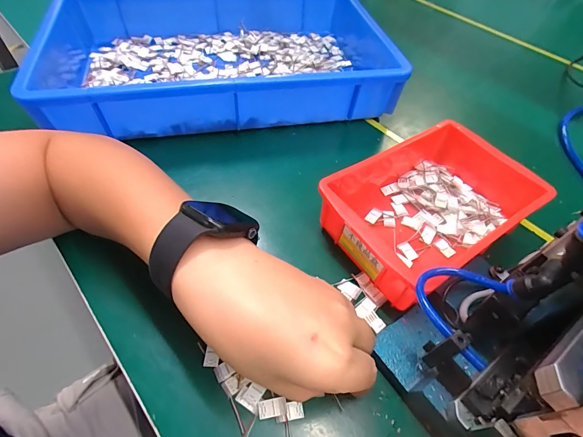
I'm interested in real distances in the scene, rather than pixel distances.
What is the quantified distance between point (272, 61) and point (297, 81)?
0.180 m

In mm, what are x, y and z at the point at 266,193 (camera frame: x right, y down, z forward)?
(-27, -29, 369)

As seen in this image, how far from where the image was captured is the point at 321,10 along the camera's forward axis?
0.594 metres

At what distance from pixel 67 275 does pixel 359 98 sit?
94.6 centimetres

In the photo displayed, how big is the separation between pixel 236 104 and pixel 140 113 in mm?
105

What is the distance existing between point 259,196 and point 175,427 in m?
0.220

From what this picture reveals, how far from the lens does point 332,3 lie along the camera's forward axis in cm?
58.2

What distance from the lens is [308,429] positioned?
9.33 inches

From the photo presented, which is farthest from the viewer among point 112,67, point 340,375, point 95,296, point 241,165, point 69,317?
point 69,317

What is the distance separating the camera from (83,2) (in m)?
0.481

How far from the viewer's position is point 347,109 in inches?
17.01

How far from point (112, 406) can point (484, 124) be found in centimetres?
64.6

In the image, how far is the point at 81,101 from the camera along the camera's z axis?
329mm

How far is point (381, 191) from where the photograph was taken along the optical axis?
376mm

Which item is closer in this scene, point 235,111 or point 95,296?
point 95,296

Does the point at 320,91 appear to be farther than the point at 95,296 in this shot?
Yes

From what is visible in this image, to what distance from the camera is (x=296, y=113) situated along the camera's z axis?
0.421 m

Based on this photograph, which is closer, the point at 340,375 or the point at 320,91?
the point at 340,375

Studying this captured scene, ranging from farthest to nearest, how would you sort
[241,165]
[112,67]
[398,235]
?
[112,67] > [241,165] > [398,235]

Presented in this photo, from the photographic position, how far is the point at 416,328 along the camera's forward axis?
27.0cm

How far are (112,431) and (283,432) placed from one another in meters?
0.291

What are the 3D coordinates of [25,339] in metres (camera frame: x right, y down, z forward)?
(-0.739, 0.336, 0.931)

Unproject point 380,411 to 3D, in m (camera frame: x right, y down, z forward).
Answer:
(0.067, 0.144, 0.246)
